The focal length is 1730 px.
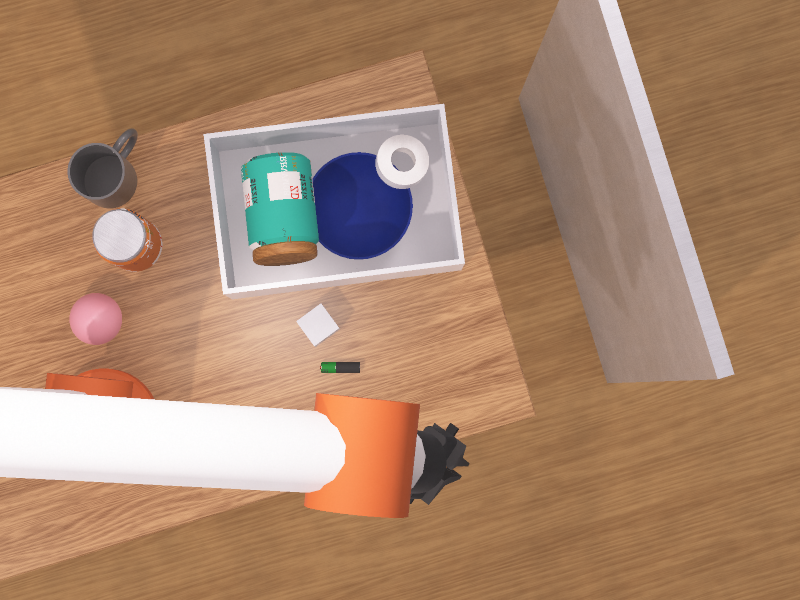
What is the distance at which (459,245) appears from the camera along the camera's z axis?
2134 millimetres

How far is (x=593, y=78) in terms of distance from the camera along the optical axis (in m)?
2.195

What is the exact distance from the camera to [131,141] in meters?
2.223

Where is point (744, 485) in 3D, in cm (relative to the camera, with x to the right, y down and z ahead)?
(59.8, 32.2, 300.6)

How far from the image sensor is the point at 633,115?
1.998 meters

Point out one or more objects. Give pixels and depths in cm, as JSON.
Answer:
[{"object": "jar", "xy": [280, 209], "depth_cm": 212.6}, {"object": "block", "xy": [318, 325], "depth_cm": 220.9}]

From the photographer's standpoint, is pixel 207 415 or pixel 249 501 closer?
pixel 207 415

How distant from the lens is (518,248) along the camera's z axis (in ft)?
9.931

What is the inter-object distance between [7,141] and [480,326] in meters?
1.160

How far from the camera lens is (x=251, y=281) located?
224.8 cm

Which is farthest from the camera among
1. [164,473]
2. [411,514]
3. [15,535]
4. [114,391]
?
[411,514]

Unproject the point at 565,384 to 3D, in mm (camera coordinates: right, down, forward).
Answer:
(288, 147, 3015)

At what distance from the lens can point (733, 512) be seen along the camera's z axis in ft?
9.854

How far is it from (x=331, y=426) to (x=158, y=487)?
610 mm

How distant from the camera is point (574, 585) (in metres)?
2.997

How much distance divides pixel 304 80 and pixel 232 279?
90.3 cm

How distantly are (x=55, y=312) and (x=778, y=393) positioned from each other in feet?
4.442

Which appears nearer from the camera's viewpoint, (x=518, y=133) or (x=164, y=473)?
(x=164, y=473)
